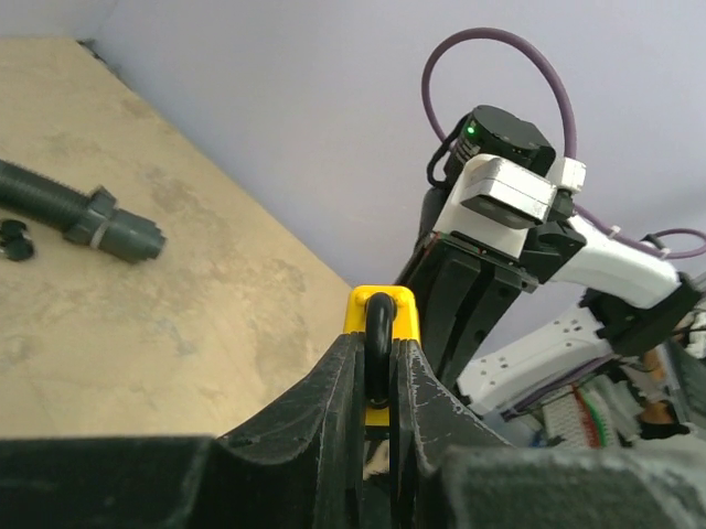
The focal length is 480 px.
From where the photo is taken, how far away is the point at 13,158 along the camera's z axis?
0.59m

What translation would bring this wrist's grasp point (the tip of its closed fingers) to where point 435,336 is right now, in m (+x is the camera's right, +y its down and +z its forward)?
(0.043, 0.021, 0.149)

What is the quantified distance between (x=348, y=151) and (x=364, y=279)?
0.834ft

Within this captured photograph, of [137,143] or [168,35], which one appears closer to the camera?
[137,143]

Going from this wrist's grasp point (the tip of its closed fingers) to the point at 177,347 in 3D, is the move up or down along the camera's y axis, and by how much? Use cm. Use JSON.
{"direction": "down", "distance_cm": 7.1}

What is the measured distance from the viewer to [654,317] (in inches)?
20.36

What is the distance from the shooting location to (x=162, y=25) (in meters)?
0.82

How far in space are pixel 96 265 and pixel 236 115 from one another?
39.9cm

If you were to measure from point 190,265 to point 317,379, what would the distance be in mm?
599

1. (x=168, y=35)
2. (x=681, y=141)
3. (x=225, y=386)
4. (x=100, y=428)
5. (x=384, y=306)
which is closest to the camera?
(x=384, y=306)

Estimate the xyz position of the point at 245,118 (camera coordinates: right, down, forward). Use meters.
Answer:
(-0.186, -0.255, 0.856)

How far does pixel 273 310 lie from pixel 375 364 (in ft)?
2.04

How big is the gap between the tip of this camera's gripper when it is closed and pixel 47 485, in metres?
0.12

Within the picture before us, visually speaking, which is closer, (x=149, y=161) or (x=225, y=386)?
(x=225, y=386)

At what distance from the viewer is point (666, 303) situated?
507 mm

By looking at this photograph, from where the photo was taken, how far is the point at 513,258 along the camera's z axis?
0.30 meters

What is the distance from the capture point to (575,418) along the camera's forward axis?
3.318 feet

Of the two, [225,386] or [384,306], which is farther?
[225,386]

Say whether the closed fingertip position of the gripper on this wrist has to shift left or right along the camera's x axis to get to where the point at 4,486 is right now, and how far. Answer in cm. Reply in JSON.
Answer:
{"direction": "left", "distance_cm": 3.2}

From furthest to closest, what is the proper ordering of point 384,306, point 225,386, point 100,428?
point 225,386 → point 100,428 → point 384,306

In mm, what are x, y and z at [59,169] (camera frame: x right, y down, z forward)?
(-358, -117, 621)

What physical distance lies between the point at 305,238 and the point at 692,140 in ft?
2.25

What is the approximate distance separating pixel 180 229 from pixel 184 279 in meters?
0.09

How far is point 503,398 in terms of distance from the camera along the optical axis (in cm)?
62.5

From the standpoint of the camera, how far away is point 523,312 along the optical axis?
0.90 m

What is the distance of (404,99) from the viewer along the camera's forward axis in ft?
2.54

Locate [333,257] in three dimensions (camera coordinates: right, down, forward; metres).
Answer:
(-0.035, -0.014, 0.941)
